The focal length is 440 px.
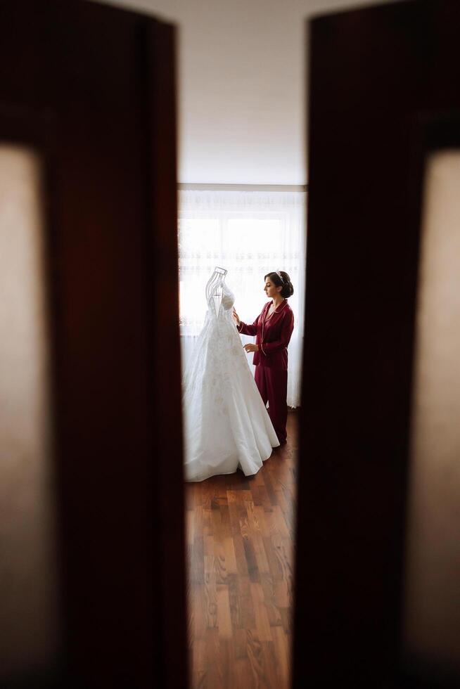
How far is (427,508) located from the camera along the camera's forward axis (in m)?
0.93

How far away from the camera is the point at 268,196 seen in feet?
16.6

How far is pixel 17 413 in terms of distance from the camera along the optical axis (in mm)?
845

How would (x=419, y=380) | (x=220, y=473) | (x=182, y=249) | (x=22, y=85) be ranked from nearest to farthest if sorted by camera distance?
(x=22, y=85)
(x=419, y=380)
(x=220, y=473)
(x=182, y=249)

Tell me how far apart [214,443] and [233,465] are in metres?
0.24

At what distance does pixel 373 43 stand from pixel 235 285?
436 centimetres

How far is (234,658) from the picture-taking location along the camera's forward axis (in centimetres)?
177

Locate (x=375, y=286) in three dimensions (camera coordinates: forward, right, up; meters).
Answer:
(0.86, 0.28, 0.11)

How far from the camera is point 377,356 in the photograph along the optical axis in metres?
0.88

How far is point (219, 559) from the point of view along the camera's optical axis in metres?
2.39

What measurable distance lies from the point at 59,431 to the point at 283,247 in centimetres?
456

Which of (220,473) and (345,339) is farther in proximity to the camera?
(220,473)

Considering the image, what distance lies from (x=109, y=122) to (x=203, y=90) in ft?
5.91

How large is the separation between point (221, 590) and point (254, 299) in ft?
11.5

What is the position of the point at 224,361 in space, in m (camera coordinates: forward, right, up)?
(3.42, -0.04, -0.13)

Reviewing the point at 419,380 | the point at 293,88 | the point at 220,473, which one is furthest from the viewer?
the point at 220,473

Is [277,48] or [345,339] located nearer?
[345,339]

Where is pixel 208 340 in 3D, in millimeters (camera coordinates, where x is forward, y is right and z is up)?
(3439, -167, 30)

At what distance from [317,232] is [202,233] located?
4.39 metres

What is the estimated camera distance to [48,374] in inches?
33.7

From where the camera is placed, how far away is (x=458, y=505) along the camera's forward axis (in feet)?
3.03

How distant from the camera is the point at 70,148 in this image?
2.59ft
